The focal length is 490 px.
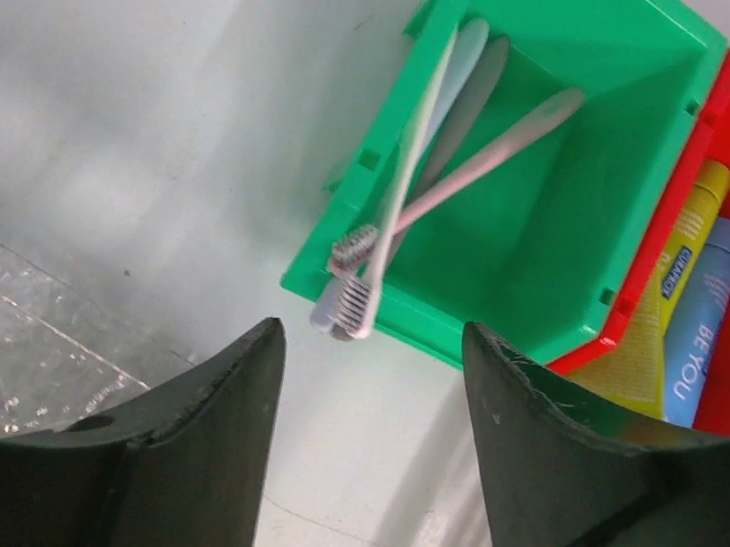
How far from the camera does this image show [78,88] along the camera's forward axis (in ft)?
0.729

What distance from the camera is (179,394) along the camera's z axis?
90 mm

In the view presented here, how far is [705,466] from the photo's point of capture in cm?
4.3

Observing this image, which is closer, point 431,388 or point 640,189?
point 640,189

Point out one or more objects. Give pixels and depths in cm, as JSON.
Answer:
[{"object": "green bin", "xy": [585, 160], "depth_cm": 24.9}, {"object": "toothbrushes", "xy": [438, 192], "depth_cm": 22.1}]

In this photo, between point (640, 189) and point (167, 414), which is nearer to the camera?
point (167, 414)

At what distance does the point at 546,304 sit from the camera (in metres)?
0.223

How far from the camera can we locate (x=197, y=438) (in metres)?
0.080

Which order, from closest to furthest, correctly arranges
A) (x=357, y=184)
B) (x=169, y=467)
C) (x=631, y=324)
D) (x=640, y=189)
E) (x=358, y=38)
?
(x=169, y=467) → (x=357, y=184) → (x=640, y=189) → (x=631, y=324) → (x=358, y=38)

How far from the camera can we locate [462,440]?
278 mm

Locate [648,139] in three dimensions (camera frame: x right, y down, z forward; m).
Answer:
(0.125, -0.059, 0.212)

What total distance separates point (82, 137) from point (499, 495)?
22.5cm

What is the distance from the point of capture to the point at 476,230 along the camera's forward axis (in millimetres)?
269

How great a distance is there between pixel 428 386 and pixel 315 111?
0.158m

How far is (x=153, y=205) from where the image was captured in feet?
0.762

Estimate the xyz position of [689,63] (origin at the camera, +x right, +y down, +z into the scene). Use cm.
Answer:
(14.2, -9.2, 21.0)

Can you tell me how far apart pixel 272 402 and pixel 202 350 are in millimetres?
120

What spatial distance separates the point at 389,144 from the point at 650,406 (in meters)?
0.157
